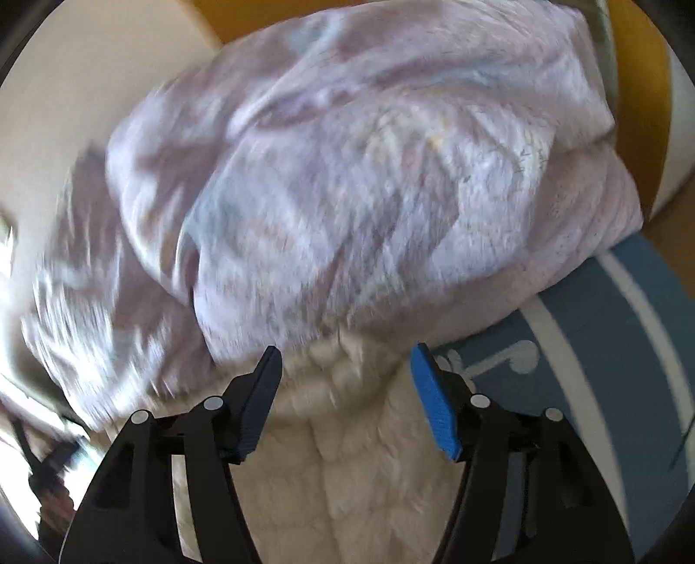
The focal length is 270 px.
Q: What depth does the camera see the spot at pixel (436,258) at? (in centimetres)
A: 19.1
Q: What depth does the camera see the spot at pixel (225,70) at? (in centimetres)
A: 12.6
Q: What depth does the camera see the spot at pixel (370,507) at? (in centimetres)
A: 14.6
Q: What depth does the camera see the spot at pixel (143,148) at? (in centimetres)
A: 14.7
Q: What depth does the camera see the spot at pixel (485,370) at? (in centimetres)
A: 21.2
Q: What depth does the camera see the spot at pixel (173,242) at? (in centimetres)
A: 19.3
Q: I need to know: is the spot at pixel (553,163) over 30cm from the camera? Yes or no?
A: no
